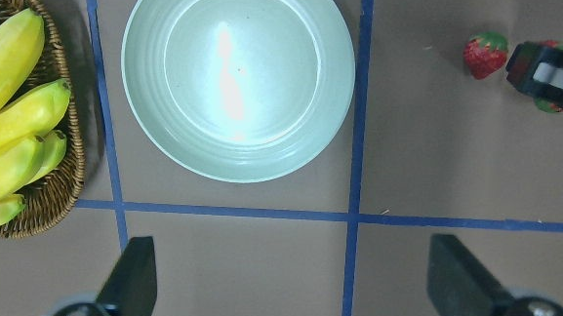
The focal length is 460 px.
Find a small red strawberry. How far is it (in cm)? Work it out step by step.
Location: (486, 52)
Opposite edges: (477, 34), (495, 70)
Apparent size = sqrt((495 - 477)**2 + (70 - 34)**2) = 40 px
Physical size ~ 3.1 cm
Depth = focal length * physical size / apparent size = 460 * 3.1 / 40 = 35.6 cm
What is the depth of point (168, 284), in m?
0.500
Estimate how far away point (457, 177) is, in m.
0.411
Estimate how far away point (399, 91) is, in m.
0.391
